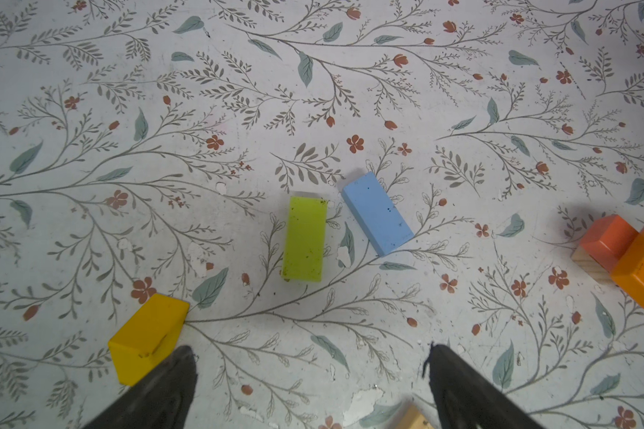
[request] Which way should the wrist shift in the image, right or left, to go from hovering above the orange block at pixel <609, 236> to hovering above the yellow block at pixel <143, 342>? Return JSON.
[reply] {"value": "left"}
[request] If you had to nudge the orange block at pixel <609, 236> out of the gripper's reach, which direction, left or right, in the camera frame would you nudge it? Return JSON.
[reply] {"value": "right"}
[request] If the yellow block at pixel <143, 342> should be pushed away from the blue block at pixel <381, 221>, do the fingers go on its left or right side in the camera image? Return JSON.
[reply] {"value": "right"}
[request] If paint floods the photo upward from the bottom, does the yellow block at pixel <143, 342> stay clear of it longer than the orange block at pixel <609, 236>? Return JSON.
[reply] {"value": "no"}
